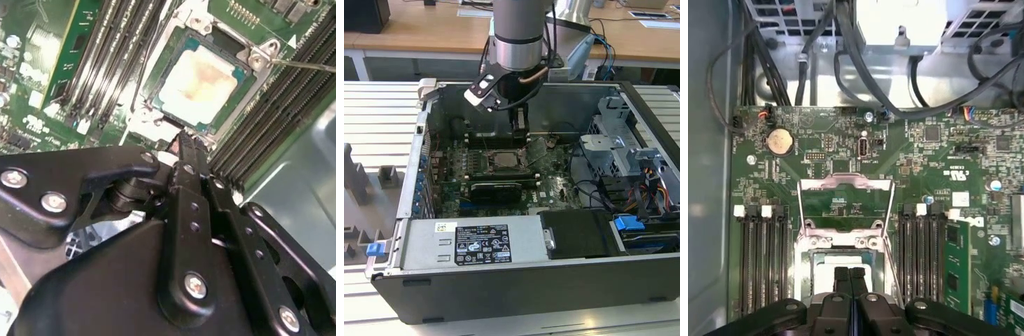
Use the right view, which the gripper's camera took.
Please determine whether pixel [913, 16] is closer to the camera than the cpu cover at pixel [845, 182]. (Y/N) Y
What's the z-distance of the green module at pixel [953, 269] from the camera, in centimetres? 20.5 cm
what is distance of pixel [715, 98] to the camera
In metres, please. 0.192 m
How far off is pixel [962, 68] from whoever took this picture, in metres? 0.252 m
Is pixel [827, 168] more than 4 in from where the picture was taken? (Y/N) Y
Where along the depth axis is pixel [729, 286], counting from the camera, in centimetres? 20.9 cm
